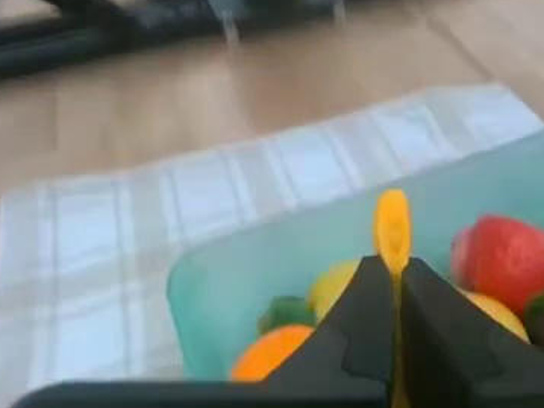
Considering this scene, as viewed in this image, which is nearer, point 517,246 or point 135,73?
point 517,246

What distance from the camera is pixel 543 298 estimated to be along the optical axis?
20.2 cm

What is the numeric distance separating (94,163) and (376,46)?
253 mm

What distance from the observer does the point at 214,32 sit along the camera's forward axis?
0.468 meters

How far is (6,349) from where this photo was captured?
27.1 cm

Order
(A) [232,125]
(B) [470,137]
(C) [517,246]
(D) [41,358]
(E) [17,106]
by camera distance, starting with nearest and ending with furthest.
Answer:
1. (C) [517,246]
2. (D) [41,358]
3. (B) [470,137]
4. (A) [232,125]
5. (E) [17,106]

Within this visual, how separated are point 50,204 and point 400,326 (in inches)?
11.87

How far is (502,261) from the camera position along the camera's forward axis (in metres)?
0.208

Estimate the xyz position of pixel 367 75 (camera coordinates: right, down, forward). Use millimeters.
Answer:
(81, -109, 405)

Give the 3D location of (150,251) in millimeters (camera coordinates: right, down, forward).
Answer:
(-70, 28, 306)

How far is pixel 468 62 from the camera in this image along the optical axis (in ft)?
1.318

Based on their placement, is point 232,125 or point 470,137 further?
point 232,125

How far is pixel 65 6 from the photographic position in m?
0.428

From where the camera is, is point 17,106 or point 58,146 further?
point 17,106

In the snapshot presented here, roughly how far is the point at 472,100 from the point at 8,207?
330 millimetres

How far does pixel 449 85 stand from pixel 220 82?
0.190m

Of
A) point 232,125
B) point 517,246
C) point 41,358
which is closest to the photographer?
point 517,246

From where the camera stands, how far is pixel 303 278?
0.251m

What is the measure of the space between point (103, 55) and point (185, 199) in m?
0.204

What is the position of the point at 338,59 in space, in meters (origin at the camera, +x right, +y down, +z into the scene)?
(0.059, -0.126, 0.426)

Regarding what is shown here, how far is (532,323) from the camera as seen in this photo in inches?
8.11

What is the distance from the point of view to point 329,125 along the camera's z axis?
362 millimetres

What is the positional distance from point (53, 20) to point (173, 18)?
0.106m
